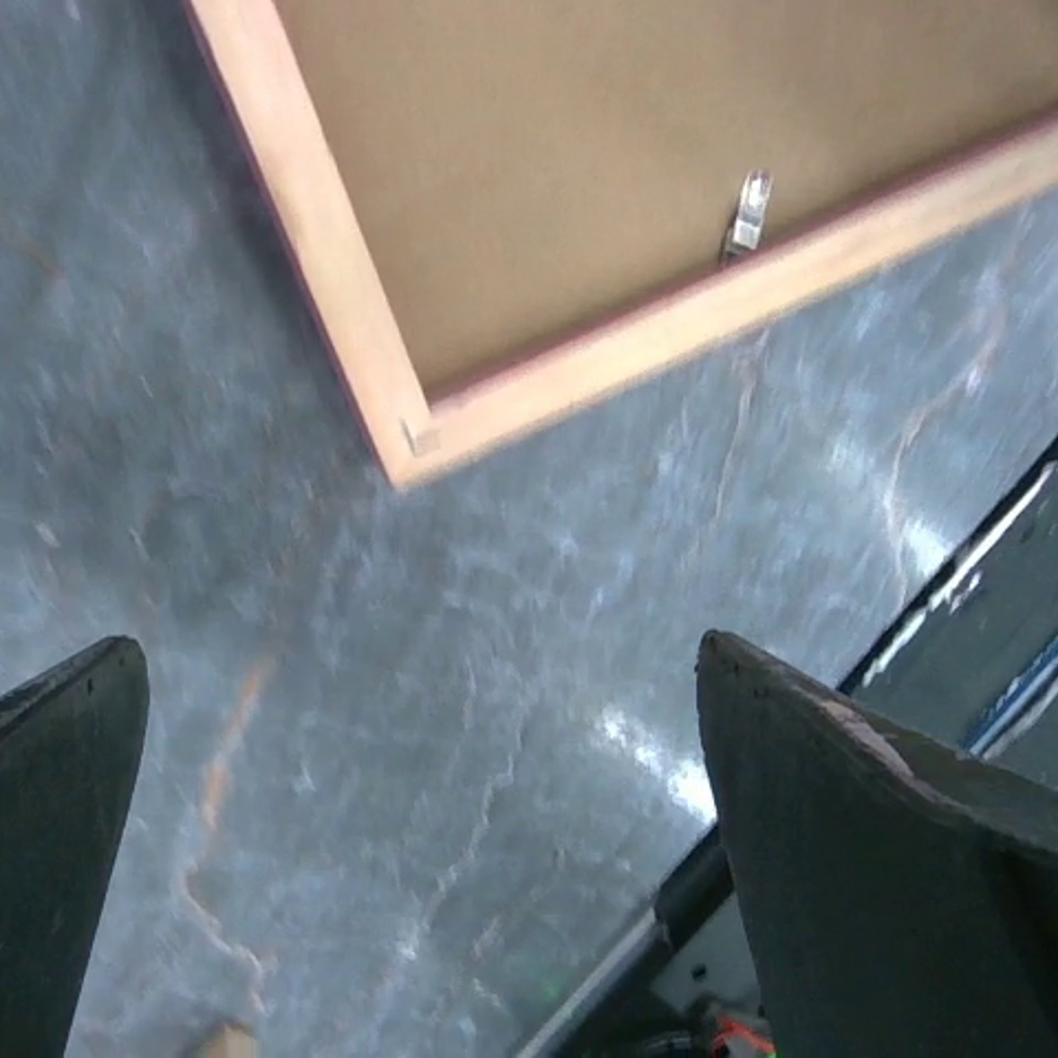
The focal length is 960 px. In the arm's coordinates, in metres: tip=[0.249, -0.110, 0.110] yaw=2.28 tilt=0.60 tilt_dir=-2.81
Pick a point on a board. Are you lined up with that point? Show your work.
Board: at (508, 144)
Where the gripper would land, going straight down: (321, 480)
Offset right in the image ≈ 0.044 m
Offset up in the image ≈ 0.079 m
Image right, in the arm's axes = (cos(yaw), sin(yaw)) = (cos(2.28), sin(2.28)) = (-0.651, 0.759)
Image up, in the arm's axes = (-sin(yaw), cos(yaw)) = (-0.759, -0.651)
Move = offset right * image right + offset up * image up = 0.044 * (-0.651, 0.759) + 0.079 * (-0.759, -0.651) = (-0.089, -0.018) m
Target = tip + move = (0.249, -0.110) + (-0.089, -0.018) = (0.160, -0.128) m
Distance to move = sqrt((-0.089)^2 + (-0.018)^2) = 0.091 m
Lined up (within 0.02 m)? 0.091 >= 0.02, so no
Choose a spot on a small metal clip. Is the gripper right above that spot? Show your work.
Small metal clip: at (754, 197)
Where the gripper would land, going straight down: (321, 480)
Offset right in the image ≈ 0.110 m
Offset up in the image ≈ 0.068 m
Image right, in the arm's axes = (cos(yaw), sin(yaw)) = (cos(2.28), sin(2.28)) = (-0.651, 0.759)
Image up, in the arm's axes = (-sin(yaw), cos(yaw)) = (-0.759, -0.651)
Move = offset right * image right + offset up * image up = 0.110 * (-0.651, 0.759) + 0.068 * (-0.759, -0.651) = (-0.123, 0.039) m
Target = tip + move = (0.249, -0.110) + (-0.123, 0.039) = (0.126, -0.071) m
Distance to move = sqrt((-0.123)^2 + 0.039^2) = 0.129 m
Lined up (within 0.02 m)? 0.129 >= 0.02, so no
